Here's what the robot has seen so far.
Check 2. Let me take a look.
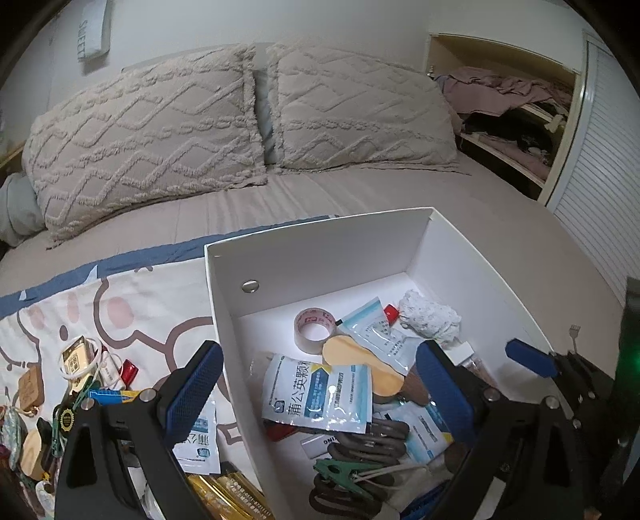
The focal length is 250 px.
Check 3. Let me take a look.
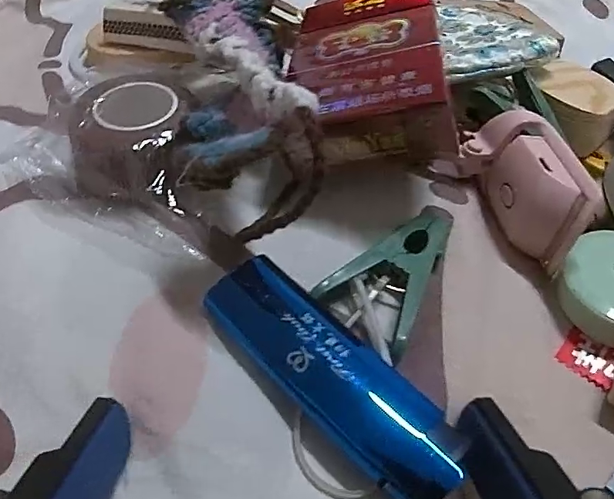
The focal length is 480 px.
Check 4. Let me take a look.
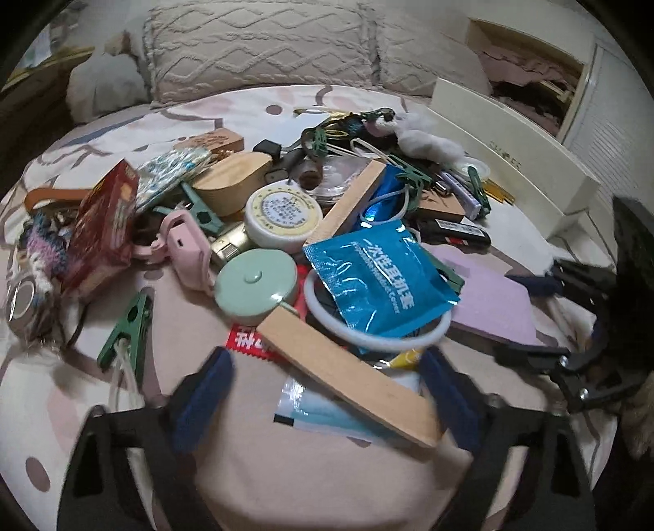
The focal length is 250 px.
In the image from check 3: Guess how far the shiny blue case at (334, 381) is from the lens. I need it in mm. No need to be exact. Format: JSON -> {"estimate_mm": 106}
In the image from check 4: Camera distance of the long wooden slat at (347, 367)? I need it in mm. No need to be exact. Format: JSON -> {"estimate_mm": 103}
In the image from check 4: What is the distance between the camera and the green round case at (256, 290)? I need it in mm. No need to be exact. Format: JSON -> {"estimate_mm": 127}
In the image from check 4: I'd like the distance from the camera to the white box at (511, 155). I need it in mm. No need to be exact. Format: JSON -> {"estimate_mm": 251}
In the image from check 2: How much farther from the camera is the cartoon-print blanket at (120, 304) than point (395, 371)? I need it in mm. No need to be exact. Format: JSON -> {"estimate_mm": 37}
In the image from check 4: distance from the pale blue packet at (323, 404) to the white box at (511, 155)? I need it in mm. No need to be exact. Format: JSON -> {"estimate_mm": 385}
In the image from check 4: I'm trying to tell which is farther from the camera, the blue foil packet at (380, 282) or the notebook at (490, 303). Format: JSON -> {"estimate": "notebook"}
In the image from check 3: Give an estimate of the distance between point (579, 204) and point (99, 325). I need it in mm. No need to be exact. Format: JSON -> {"estimate_mm": 147}
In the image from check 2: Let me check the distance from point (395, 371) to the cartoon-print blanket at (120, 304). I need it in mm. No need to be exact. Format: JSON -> {"estimate_mm": 336}
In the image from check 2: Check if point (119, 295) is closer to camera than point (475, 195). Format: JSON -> {"estimate": true}
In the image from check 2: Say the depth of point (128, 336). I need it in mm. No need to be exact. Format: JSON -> {"estimate_mm": 232}
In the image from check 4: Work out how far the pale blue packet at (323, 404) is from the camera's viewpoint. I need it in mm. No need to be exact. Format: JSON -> {"estimate_mm": 105}
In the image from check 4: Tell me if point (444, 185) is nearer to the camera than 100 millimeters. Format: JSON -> {"estimate": false}
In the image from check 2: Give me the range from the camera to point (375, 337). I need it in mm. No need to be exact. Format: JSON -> {"estimate_mm": 233}
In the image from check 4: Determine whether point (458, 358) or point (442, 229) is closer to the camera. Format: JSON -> {"estimate": "point (458, 358)"}
